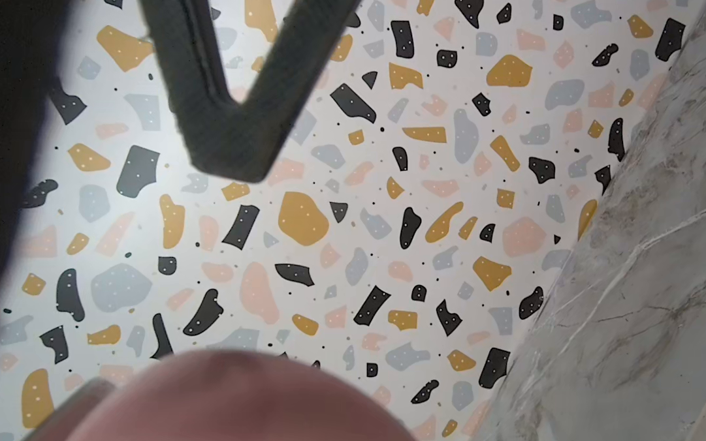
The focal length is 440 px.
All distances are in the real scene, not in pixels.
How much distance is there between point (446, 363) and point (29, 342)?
490 millimetres

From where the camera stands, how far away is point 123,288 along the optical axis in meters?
0.58

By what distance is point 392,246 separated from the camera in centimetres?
58.0

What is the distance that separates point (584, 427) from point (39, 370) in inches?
23.83

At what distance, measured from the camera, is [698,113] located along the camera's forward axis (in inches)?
16.92

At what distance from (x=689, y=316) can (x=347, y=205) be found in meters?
0.40

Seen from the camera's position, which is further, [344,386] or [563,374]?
[563,374]

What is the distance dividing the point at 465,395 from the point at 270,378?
59.4cm

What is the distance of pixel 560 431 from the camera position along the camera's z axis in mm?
407

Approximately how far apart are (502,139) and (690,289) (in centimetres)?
30.0

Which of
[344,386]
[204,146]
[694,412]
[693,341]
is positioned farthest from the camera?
[693,341]

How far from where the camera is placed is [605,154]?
0.57 meters

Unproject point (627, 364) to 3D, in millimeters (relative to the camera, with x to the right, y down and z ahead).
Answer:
(256, 127, 362)

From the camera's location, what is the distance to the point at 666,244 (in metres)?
0.38

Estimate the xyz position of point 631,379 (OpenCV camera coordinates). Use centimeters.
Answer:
(25.1, 13.5, 34.9)

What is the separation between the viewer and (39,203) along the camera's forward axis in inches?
22.64

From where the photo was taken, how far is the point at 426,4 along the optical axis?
0.56m

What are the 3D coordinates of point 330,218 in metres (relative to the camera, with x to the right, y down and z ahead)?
(-0.023, 0.000, 0.578)

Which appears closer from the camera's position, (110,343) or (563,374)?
(563,374)

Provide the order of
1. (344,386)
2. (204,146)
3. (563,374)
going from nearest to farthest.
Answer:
(344,386)
(204,146)
(563,374)

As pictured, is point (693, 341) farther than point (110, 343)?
No

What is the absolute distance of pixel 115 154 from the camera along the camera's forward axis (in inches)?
22.53

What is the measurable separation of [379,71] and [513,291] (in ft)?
1.08
